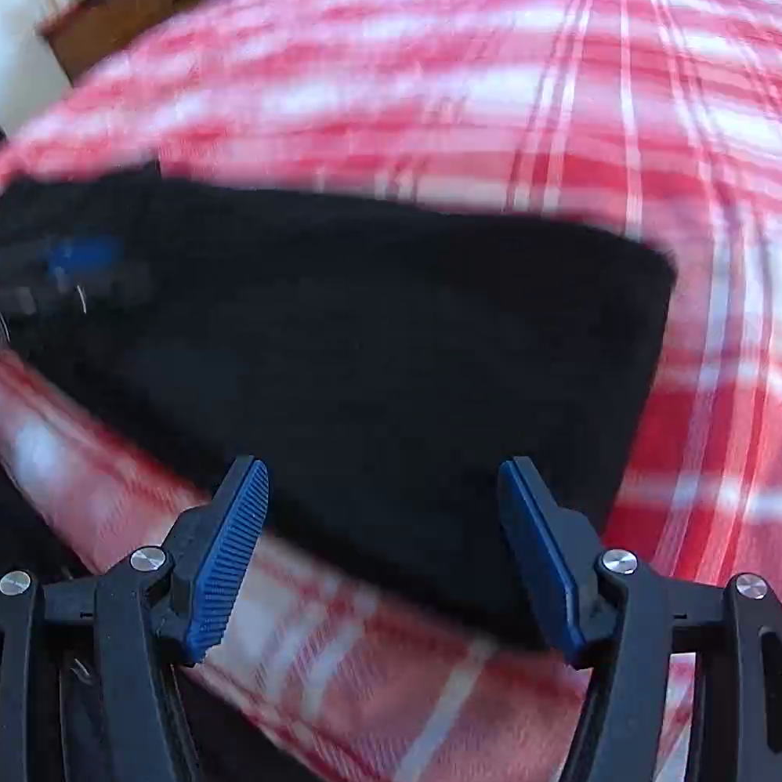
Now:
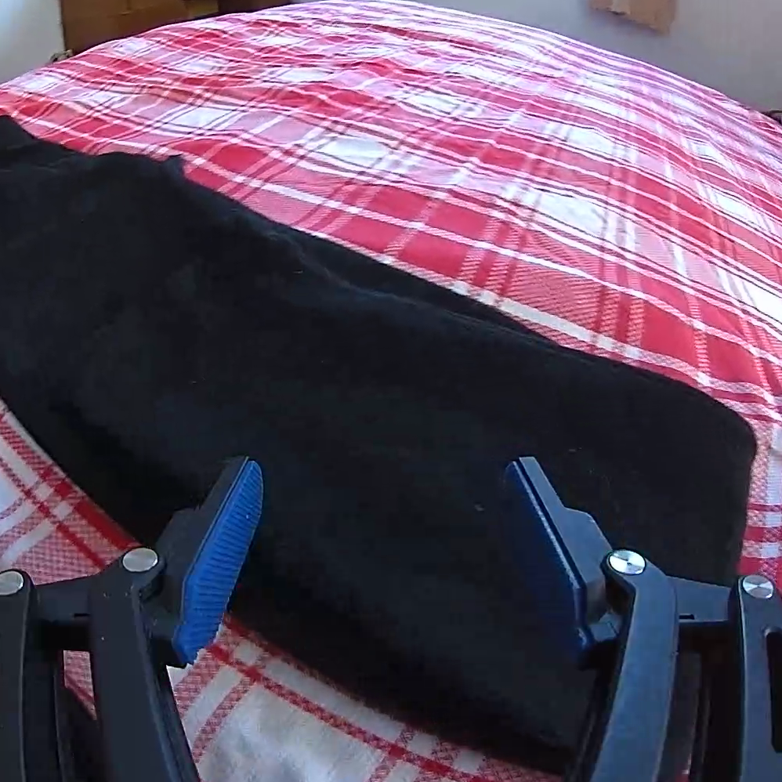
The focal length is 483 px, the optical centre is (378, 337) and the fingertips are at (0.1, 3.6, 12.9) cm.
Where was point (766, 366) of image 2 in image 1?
[718, 184]
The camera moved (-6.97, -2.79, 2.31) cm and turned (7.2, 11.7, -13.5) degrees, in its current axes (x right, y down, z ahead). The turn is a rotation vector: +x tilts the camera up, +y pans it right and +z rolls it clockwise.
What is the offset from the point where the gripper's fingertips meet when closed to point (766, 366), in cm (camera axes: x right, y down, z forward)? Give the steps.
Match in image 1: (718, 184)
Lens distortion: too large to triangulate
Depth ≈ 19.0 cm
Right of the camera ≈ 20.1 cm
Down from the camera ≈ 1.5 cm
From the fingertips = (right, down, depth) - fingertips = (20.1, 1.5, 19.0) - (0.1, 3.6, 12.9) = (20.0, -2.1, 6.1) cm
Would the fingertips close on that exact spot? no
